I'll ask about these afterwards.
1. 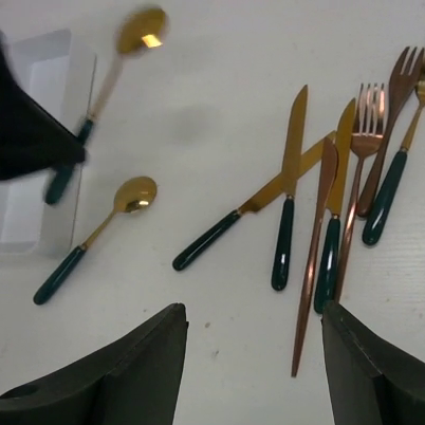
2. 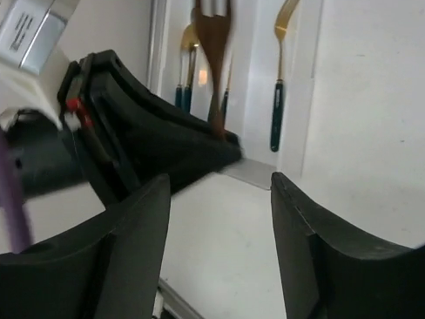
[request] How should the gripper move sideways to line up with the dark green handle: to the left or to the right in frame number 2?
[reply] right
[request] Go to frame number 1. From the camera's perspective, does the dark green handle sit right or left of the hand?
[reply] left
